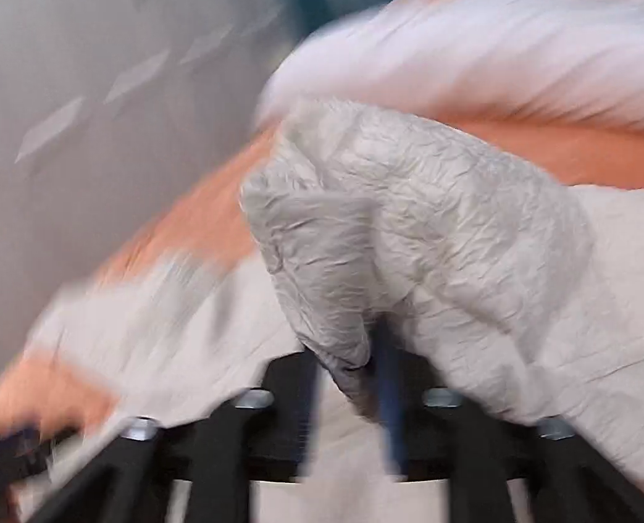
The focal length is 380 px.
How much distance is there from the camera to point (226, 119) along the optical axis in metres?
1.59

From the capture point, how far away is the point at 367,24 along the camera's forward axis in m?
0.65

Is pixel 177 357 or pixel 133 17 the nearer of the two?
pixel 177 357

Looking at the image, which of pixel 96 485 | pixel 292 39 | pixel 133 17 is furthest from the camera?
pixel 292 39

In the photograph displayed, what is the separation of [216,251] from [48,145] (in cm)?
98.9

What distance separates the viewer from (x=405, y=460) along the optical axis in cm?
6.7

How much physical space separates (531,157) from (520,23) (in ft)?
0.88

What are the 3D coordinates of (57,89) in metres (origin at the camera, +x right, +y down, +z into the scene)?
(-0.908, -0.546, 0.934)

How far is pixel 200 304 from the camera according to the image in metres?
0.38

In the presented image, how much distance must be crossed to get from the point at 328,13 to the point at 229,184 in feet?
4.71

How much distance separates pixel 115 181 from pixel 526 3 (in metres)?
1.35

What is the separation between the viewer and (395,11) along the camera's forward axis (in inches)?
24.59

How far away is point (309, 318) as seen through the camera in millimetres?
105

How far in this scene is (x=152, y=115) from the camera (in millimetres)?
1287

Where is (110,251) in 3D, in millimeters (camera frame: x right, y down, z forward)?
(-785, -22, 1236)

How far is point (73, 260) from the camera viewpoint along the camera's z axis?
1118 mm

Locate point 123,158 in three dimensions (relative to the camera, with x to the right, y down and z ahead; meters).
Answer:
(-0.746, -0.363, 1.224)

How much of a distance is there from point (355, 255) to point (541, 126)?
522 mm

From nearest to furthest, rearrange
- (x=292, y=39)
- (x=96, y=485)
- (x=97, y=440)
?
1. (x=96, y=485)
2. (x=97, y=440)
3. (x=292, y=39)

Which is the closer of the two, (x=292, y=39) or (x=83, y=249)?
(x=83, y=249)

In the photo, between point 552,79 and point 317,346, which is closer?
point 317,346

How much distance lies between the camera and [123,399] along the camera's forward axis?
32.1 cm

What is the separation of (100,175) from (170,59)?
553mm
